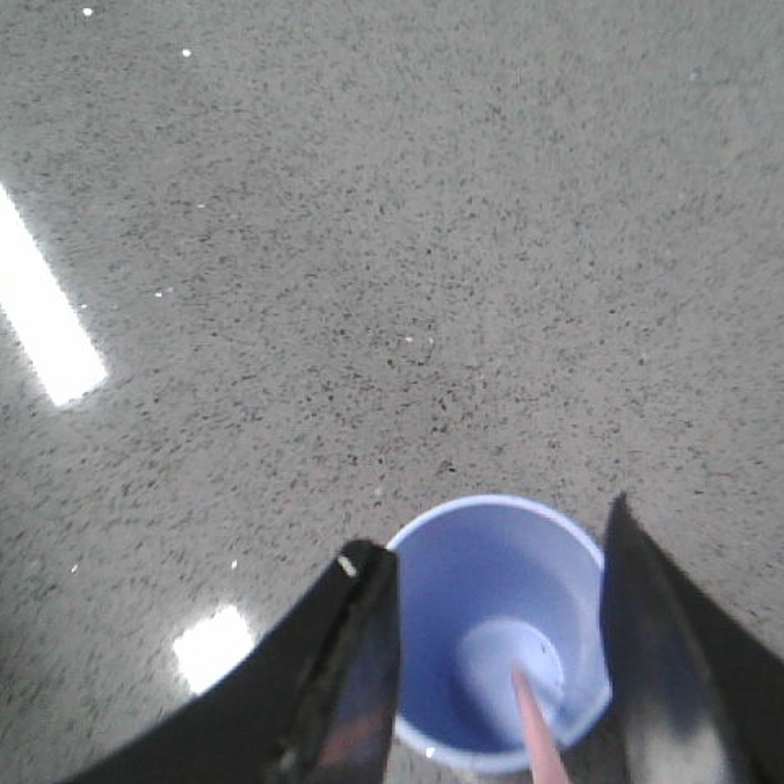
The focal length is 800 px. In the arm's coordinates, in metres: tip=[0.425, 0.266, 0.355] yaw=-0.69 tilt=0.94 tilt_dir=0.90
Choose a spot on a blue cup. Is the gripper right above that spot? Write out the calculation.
Blue cup: pixel (502, 572)
Spot straight below the gripper: (510, 741)
Error right in the image ≈ -0.002 m
Error up in the image ≈ 0.065 m
Image right, in the arm's axes = (cos(yaw), sin(yaw)) = (cos(-0.69), sin(-0.69)) = (0.771, -0.637)
Image up, in the arm's axes = (-sin(yaw), cos(yaw)) = (0.637, 0.771)
Move = error right * image right + error up * image up = -0.002 * (0.771, -0.637) + 0.065 * (0.637, 0.771) = (0.040, 0.051) m
New position = tip + move = (0.425, 0.266) + (0.040, 0.051) = (0.465, 0.317) m
Distance to move = sqrt(0.040^2 + 0.051^2) = 0.065 m
Lined up (within 0.02 m)? 0.065 >= 0.02, so no
